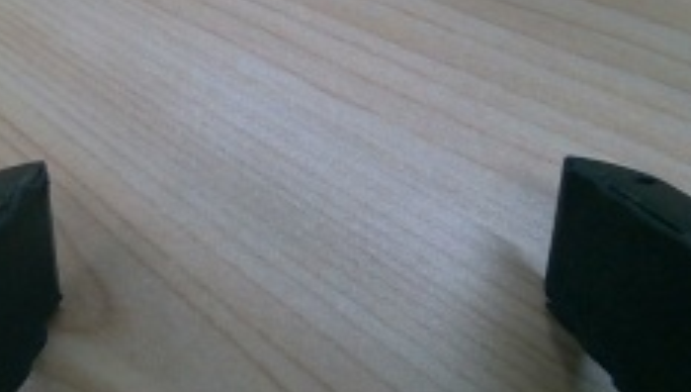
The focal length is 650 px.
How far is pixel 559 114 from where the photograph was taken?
0.125 meters

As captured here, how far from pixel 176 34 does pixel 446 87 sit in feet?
0.174

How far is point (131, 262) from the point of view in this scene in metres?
0.102

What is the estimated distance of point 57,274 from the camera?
0.314 feet

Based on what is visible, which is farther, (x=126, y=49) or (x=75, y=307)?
(x=126, y=49)

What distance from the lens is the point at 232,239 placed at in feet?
0.348

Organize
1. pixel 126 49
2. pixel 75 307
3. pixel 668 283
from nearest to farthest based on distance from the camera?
pixel 668 283 < pixel 75 307 < pixel 126 49

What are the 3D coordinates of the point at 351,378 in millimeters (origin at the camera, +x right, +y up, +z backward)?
(0, -27, -99)

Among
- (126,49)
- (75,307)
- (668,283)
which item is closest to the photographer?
(668,283)

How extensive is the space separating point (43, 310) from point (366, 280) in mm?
50

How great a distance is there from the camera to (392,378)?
0.100 m

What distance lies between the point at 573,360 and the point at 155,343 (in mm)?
63

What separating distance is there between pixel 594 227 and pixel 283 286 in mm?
46

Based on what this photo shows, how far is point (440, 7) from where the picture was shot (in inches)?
5.25

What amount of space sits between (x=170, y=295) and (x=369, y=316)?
31mm

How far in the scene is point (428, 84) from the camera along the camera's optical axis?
0.124 metres

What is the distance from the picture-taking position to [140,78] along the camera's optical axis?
0.383ft

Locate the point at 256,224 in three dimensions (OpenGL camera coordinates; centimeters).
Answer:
(-1.5, -0.5, -10.8)

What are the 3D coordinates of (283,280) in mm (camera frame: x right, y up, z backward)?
(-10, -13, -104)

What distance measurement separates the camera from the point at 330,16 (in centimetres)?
12.9

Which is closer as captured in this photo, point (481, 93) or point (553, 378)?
point (553, 378)

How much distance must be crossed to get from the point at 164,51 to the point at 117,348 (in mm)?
57

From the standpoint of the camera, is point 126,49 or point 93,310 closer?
point 93,310
